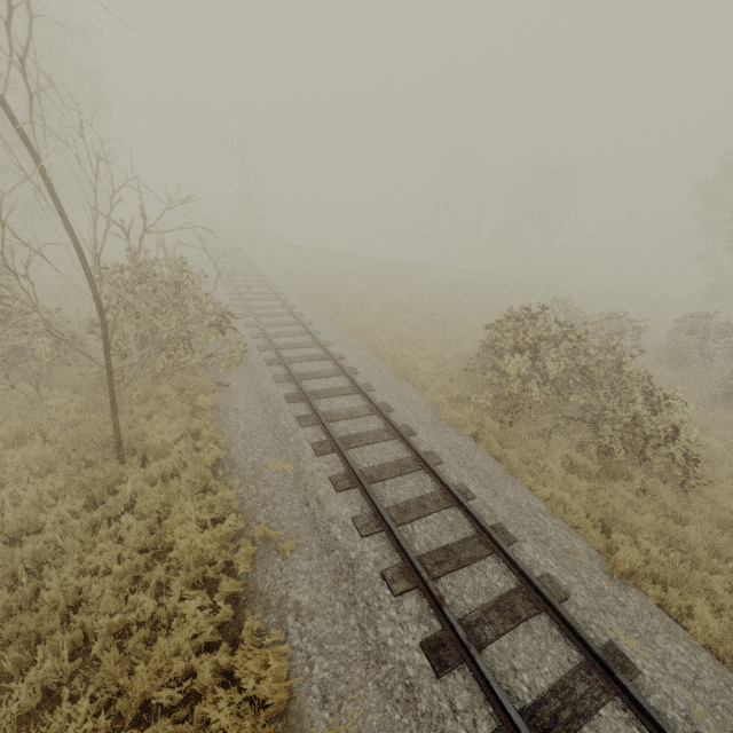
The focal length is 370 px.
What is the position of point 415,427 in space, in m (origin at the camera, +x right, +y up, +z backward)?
(1.19, -1.50, -8.98)

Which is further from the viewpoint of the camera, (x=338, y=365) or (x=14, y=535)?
(x=338, y=365)

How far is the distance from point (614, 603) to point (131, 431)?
9448mm

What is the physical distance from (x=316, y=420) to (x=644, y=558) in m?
6.91

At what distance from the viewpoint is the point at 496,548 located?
6.07 meters

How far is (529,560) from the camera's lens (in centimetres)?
604

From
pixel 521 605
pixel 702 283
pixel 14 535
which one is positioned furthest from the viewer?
pixel 702 283

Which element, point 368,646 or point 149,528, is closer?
point 368,646

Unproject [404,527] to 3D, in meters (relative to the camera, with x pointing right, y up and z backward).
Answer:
(0.66, -2.76, -6.29)

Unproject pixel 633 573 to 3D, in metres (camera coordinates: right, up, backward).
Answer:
(4.48, -3.46, -6.13)

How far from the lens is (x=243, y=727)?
4012mm

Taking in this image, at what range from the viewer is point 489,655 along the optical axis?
4.68 meters

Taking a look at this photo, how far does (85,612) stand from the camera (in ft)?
16.3

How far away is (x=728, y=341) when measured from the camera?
50.2 feet

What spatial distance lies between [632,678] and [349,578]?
3.78 m

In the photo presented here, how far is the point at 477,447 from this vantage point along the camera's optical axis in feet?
29.5

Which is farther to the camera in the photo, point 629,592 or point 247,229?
point 247,229

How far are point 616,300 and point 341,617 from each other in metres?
30.9

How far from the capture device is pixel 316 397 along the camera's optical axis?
9.47m

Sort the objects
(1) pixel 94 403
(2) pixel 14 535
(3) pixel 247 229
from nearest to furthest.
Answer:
(2) pixel 14 535 < (1) pixel 94 403 < (3) pixel 247 229

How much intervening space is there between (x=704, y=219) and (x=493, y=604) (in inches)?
1345

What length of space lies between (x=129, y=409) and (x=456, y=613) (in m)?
8.23

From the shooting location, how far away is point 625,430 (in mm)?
8812
